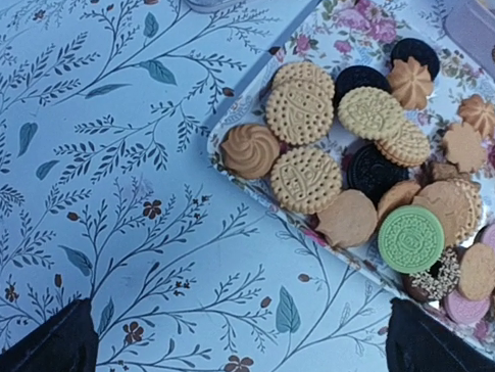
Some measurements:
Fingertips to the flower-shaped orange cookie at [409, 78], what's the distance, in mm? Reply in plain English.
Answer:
From the fingertips, the distance to the flower-shaped orange cookie at [409, 78] comes to 232 mm.
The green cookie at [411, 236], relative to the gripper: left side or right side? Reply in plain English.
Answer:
Relative to my fingers, the green cookie at [411, 236] is on my right.
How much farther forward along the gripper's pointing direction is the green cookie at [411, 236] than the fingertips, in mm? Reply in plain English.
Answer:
Counting only the direction the gripper points, the green cookie at [411, 236] is ahead of the jaw tips by 93 mm.
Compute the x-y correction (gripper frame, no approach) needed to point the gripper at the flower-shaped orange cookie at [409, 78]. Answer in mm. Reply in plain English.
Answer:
In the tool frame, pointing the fingers straight at the flower-shaped orange cookie at [409, 78] calls for a shift of 134 mm to the right and 29 mm up.
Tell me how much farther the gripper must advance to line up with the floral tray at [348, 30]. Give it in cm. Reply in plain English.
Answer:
The forward offset of the floral tray at [348, 30] from the gripper's fingertips along the tool axis is 24.8 cm.
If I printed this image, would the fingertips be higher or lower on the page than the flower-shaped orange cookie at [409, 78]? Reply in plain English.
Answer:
In the image, the fingertips appear lower than the flower-shaped orange cookie at [409, 78].
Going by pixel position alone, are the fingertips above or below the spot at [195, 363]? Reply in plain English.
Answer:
In the photo, the fingertips are above the spot at [195, 363].
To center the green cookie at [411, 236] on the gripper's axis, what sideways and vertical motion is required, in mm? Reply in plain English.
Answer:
To center the green cookie at [411, 236] on the tool axis, the gripper moves 109 mm to the right and 49 mm down.
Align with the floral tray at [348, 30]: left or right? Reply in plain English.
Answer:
Measured against the claw, the floral tray at [348, 30] lies right.
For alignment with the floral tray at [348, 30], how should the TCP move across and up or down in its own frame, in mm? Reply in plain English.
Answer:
The in-plane displacement from the gripper axis to the floral tray at [348, 30] amounts to 97 mm to the right and 57 mm up.
